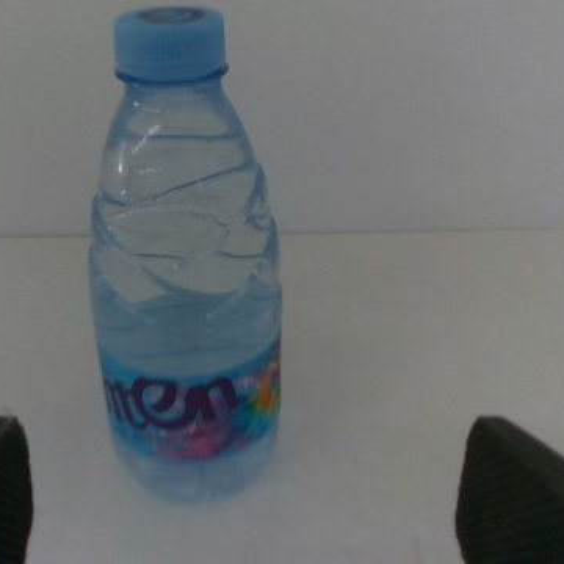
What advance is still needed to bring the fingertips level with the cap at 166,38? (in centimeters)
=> Roughly 9.9 cm.
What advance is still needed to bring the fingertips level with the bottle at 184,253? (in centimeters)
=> Roughly 10.5 cm.
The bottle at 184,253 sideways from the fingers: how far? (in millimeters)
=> 14 mm left.
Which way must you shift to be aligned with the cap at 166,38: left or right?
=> Left.
